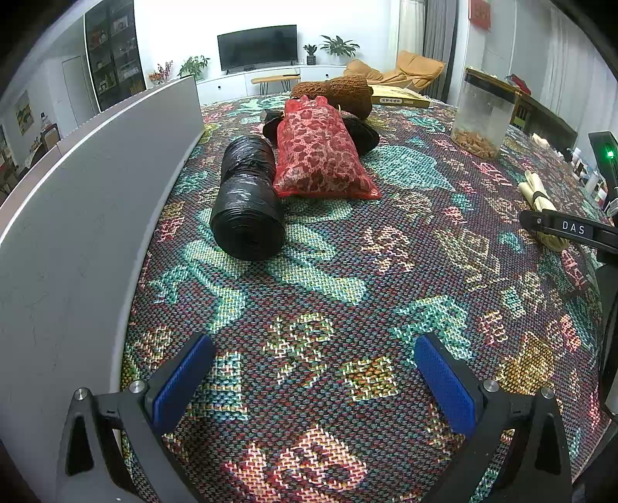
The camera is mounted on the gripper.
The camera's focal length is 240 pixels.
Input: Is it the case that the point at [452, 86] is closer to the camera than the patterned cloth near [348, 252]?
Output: no
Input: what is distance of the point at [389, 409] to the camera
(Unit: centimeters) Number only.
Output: 9.2
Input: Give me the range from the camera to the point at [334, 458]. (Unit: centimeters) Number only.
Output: 7.9
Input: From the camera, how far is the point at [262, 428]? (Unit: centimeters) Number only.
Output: 8.8
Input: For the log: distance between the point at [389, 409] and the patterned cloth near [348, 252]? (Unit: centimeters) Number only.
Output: 9.6
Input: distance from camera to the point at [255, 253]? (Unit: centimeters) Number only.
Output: 13.7
